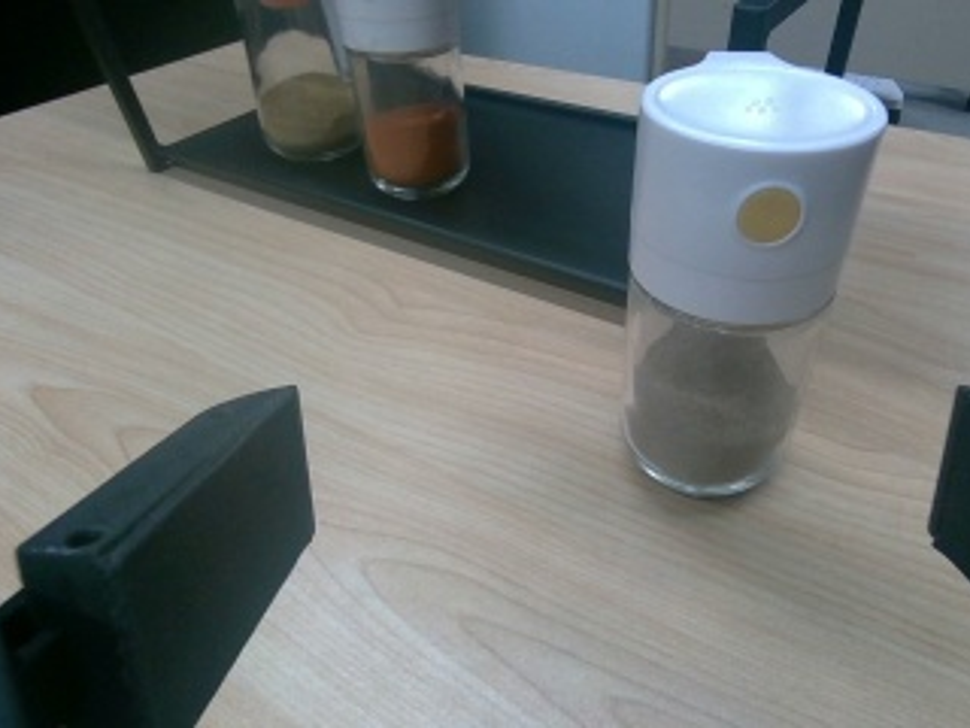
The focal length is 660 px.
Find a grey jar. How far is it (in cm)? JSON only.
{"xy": [719, 286], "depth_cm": 16.4}
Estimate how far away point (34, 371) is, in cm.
28.2
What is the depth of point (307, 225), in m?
0.376
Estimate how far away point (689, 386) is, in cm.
19.1
